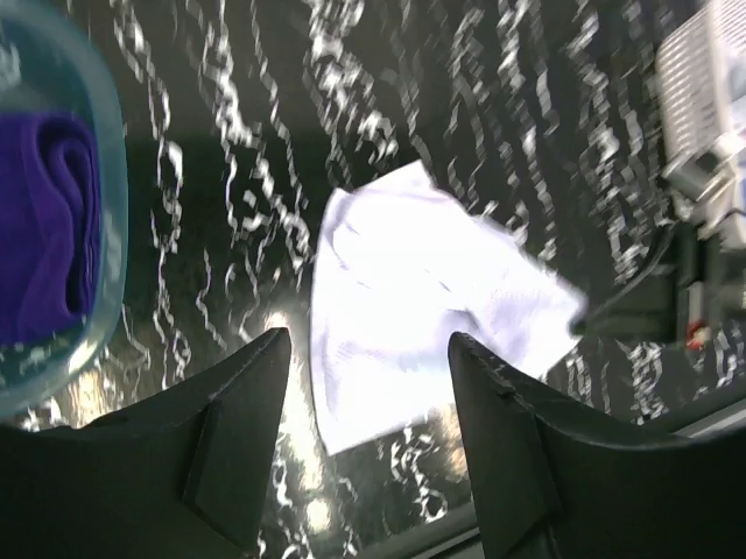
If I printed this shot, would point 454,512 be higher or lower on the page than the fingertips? Lower
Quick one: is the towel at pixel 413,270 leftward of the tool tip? No
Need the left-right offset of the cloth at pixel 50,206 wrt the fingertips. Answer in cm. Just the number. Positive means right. -20.8
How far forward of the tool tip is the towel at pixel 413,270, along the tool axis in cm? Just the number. 20.6
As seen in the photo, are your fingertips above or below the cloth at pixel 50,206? Below
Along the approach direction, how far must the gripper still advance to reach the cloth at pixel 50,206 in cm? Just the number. 14.2
